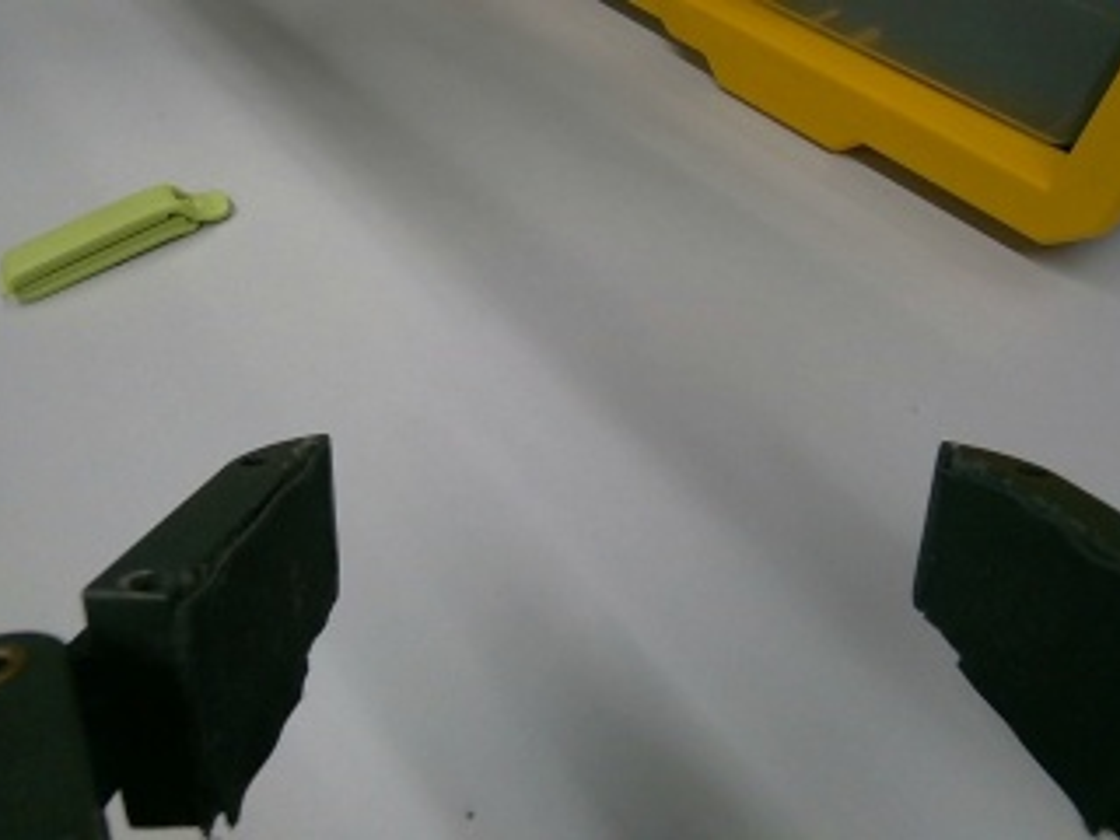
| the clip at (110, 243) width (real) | 1.7 cm |
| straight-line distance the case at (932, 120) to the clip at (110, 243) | 23.7 cm |
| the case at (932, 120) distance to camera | 20.9 cm |
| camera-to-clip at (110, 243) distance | 22.3 cm |
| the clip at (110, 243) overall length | 6.6 cm |
